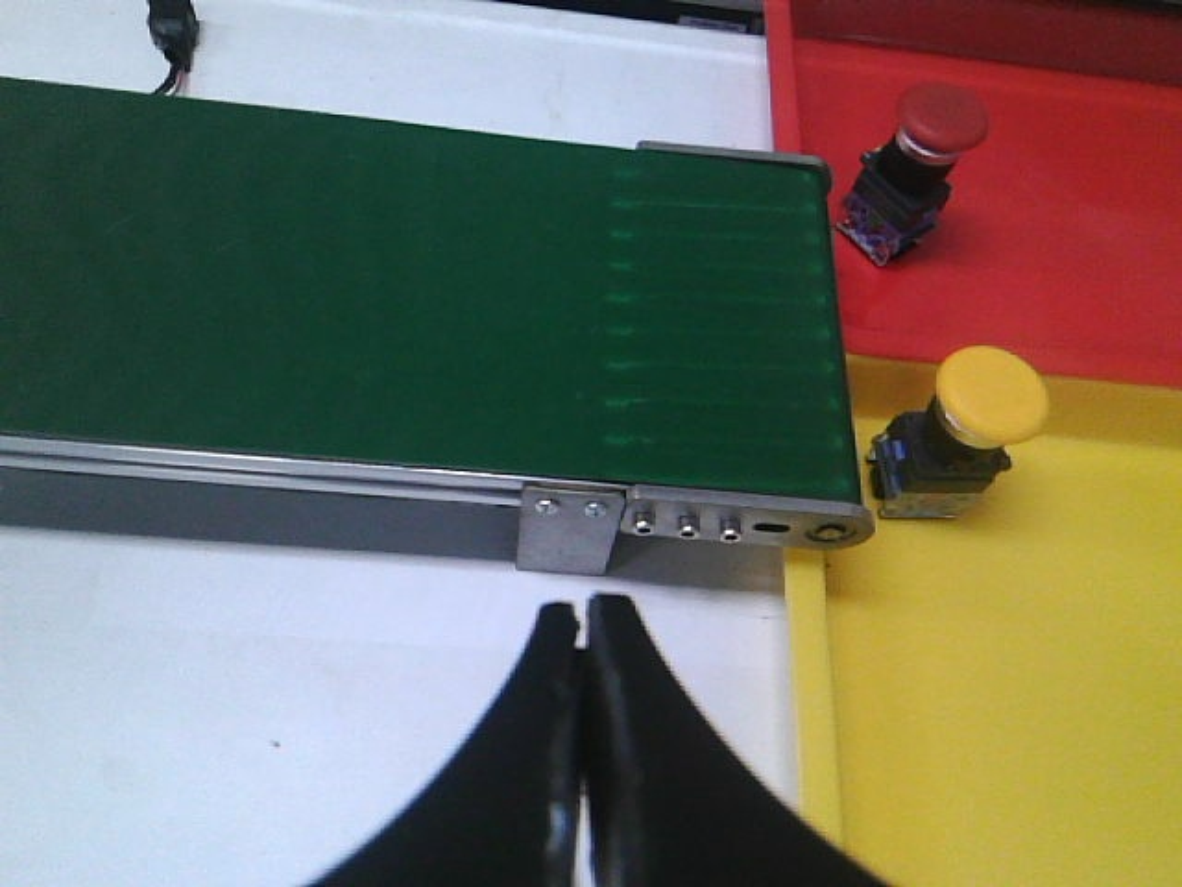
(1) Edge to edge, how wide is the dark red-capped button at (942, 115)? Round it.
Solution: 0.04 metres.
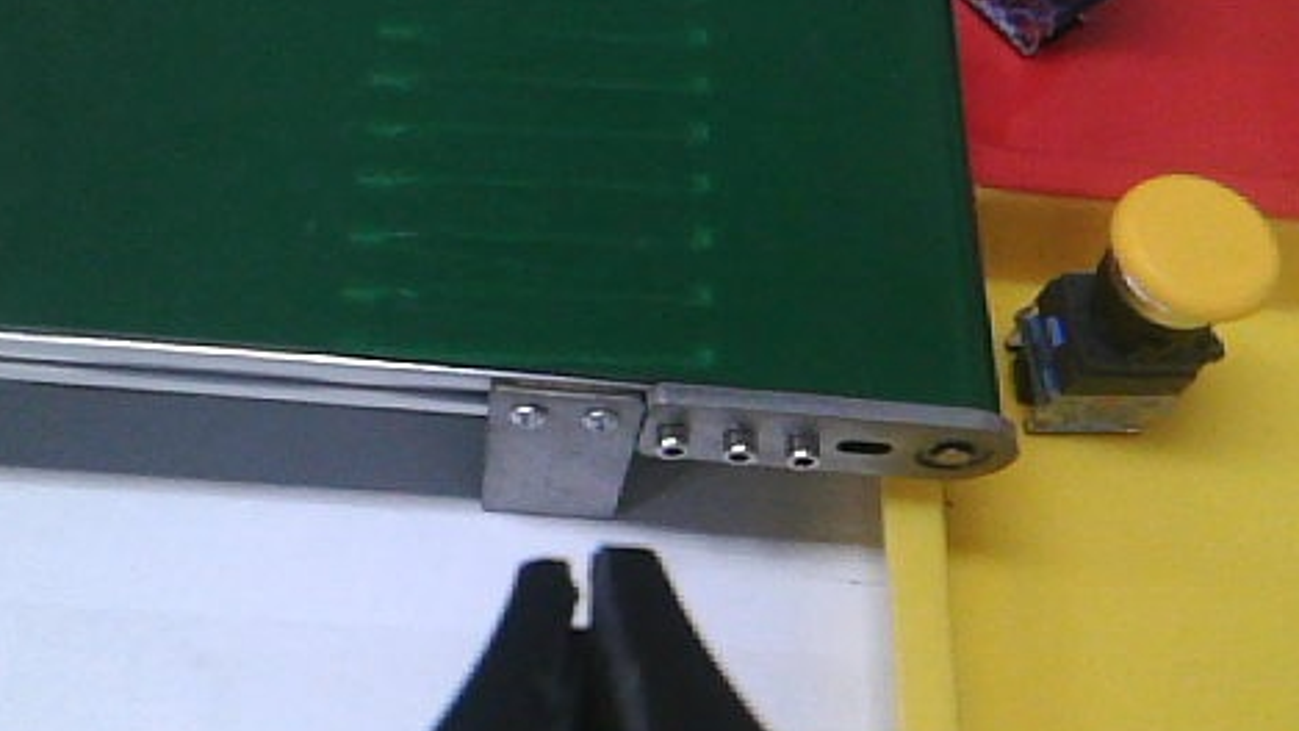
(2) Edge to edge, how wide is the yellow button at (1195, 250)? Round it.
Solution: 0.04 metres.
